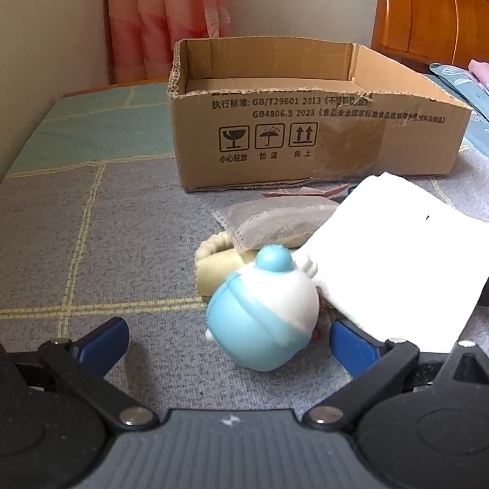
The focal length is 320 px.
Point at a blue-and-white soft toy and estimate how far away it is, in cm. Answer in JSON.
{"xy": [261, 316], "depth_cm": 11.7}
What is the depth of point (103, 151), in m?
0.279
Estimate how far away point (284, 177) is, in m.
0.234
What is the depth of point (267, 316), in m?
0.117
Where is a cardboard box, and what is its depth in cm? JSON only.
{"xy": [261, 111], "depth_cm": 19.1}
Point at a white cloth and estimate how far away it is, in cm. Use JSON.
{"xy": [384, 253], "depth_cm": 15.5}
